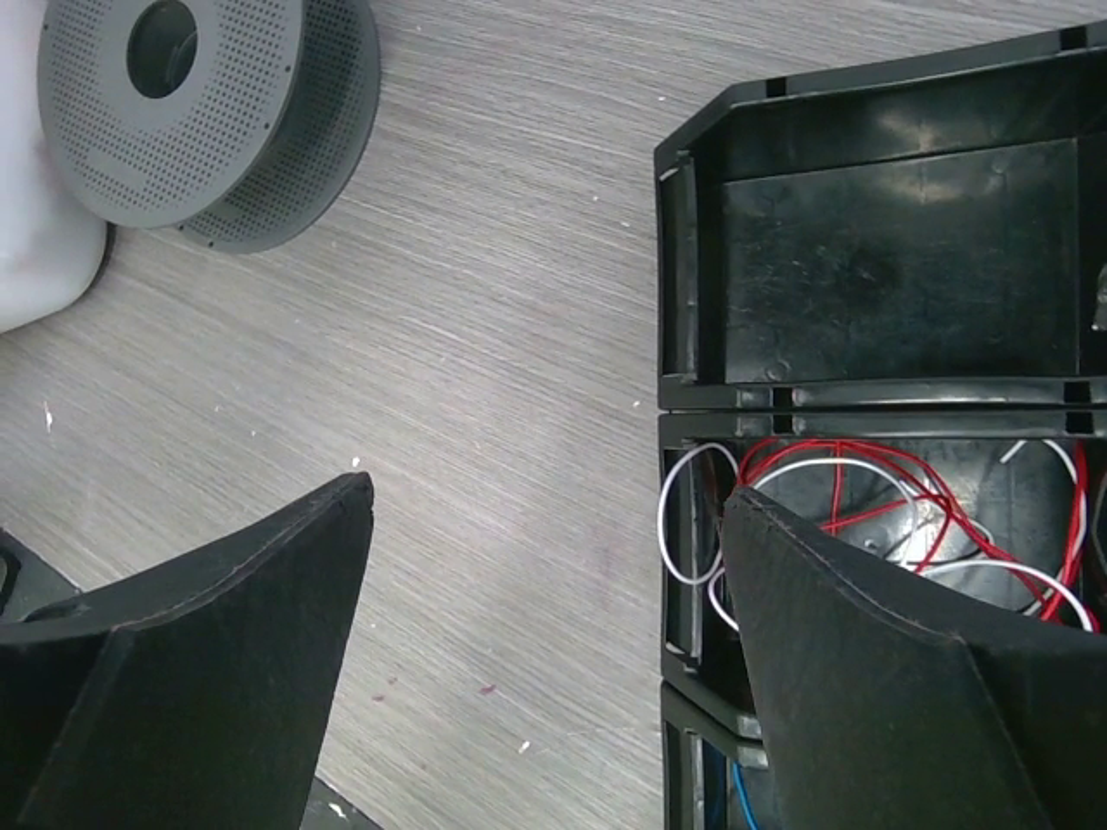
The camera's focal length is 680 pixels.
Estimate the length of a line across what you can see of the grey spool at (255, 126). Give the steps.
True span ≈ 19.6 cm
Edges: (44, 126), (371, 126)
Span in the image = 371 - 44 = 327 px
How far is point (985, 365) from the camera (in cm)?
28.5
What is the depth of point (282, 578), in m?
0.102
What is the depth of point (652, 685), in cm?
33.9
